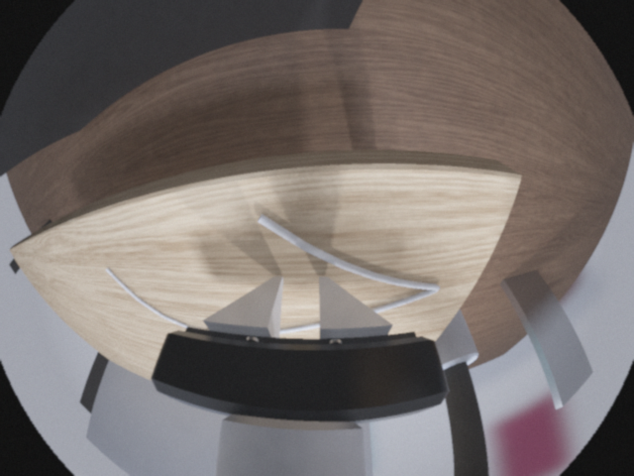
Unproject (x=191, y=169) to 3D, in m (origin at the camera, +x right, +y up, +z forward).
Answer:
(-0.561, 0.308, 0.795)

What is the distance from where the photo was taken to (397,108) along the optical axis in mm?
654

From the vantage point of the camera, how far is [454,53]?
0.472m

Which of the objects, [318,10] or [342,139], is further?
[342,139]

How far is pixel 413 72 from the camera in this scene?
558mm

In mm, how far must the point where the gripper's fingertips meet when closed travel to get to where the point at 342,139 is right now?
744

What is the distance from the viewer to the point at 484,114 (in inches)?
23.97

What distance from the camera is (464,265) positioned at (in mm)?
121

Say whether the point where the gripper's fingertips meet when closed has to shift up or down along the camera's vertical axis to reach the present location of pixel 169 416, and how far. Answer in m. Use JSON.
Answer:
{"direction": "down", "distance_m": 0.797}

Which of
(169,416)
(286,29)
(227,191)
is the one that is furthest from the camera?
(169,416)

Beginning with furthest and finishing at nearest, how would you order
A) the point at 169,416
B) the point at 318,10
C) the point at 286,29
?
the point at 169,416, the point at 286,29, the point at 318,10

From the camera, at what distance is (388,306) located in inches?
5.48

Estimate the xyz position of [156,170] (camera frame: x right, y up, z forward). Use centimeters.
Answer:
(-78.3, 33.0, 78.0)

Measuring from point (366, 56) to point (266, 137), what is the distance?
48.8 centimetres

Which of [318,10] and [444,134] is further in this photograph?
[444,134]

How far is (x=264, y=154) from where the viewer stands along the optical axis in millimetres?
775

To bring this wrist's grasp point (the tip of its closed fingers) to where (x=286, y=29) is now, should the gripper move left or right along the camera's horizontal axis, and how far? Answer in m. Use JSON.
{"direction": "left", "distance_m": 0.090}

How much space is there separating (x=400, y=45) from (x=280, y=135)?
0.589m

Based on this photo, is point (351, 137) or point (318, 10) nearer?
point (318, 10)

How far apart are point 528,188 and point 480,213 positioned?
1.411m

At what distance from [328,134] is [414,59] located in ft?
1.524

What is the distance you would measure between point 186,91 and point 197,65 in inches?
4.54

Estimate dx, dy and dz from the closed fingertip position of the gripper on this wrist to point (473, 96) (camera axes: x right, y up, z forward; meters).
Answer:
(0.667, 0.619, 0.450)

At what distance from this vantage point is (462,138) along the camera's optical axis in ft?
2.280

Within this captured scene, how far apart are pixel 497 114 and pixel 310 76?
0.853 m

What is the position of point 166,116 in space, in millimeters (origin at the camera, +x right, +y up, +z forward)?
(-642, 519, 635)

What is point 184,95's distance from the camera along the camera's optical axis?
595mm
